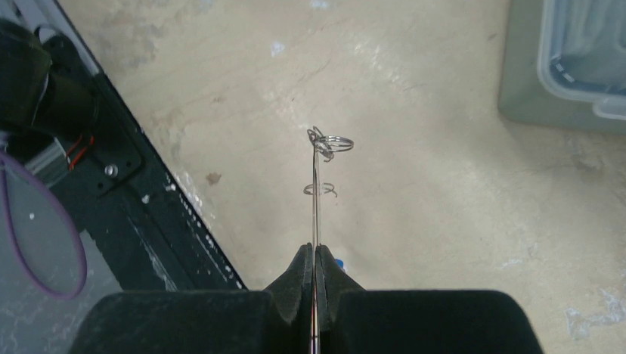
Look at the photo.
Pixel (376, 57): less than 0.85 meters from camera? yep
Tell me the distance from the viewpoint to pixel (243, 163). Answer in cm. roughly 36.2 centimeters
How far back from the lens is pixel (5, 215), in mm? roughly 378 millimeters
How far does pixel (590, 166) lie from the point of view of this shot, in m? roughly 0.319 meters
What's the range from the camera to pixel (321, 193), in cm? roughly 34.8 centimeters
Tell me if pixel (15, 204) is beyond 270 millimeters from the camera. yep
